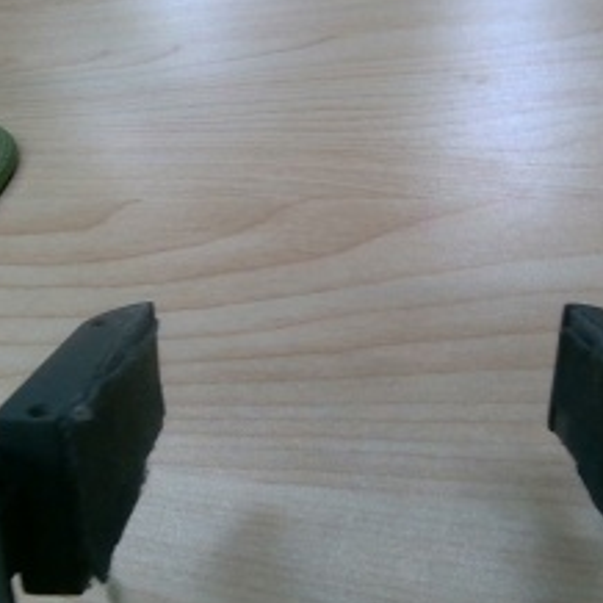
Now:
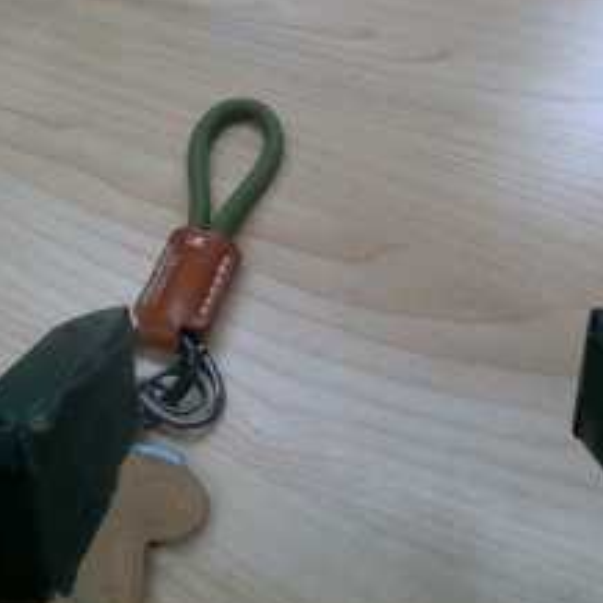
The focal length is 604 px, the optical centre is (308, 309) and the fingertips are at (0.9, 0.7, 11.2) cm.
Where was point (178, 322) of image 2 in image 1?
out of view
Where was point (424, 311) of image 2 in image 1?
[156, 247]
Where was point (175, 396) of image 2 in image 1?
out of view
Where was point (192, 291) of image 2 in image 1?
out of view
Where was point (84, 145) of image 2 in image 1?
out of view
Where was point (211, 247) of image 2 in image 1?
out of view
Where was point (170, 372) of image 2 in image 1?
out of view
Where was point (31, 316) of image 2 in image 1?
out of view
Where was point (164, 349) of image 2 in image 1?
out of view
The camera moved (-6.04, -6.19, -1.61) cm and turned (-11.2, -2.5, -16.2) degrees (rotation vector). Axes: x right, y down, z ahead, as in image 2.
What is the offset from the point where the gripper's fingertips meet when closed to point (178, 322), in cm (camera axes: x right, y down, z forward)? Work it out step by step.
Same point in image 1: out of view, so can't triangulate
Depth by eye ~ 17.0 cm
Right of the camera = (x - centre x) * depth / focal length = (178 - 308) * 17.0 / 604 = -3.7 cm
Down from the camera = (y - centre y) * depth / focal length = (322 - 309) * 17.0 / 604 = 0.4 cm
From the fingertips = (right, down, depth) - fingertips = (-3.7, 0.4, 17.0) - (0.9, 0.7, 11.2) = (-4.6, -0.3, 5.8) cm
Is that point where the fingertips would close? no
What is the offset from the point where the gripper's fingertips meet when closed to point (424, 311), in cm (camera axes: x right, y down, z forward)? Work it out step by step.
Same point in image 1: (156, 247)
Lens distortion: small
Without the rotation = (156, 247) rotated by (11.2, 2.5, 16.2) degrees = (218, 88)
Parallax in y = 88 - 311 = -223 px
Pixels from centre = 88 - 309 = -221 px
Depth = (focal length * move down - pixels from centre * move ahead) / parallax = (604 * (-6.19) - (-221) * (-1.61)) / (-223) = (-3738.76 - 355.81) / (-223) = -4094.57 / (-223) = 18.4 cm
Right of the camera = (x - centre x) * depth / focal length = (424 - 308) * 18.4 / 604 = 3.5 cm
Down from the camera = (y - centre y) * depth / focal length = (311 - 309) * 18.4 / 604 = 0.1 cm
From the fingertips = (right, down, depth) - fingertips = (3.5, 0.1, 18.4) - (0.9, 0.7, 11.2) = (2.6, -0.6, 7.2) cm
Is that point where the fingertips would close? no
